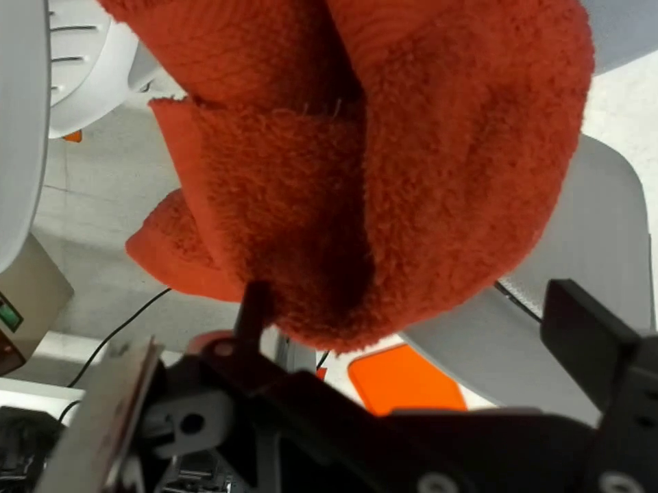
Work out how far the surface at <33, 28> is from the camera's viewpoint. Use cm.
Around 22.9 cm.
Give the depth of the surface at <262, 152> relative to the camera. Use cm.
15.2 cm.
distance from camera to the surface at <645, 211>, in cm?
Estimated at 37.5 cm.
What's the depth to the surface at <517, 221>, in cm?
16.6 cm.
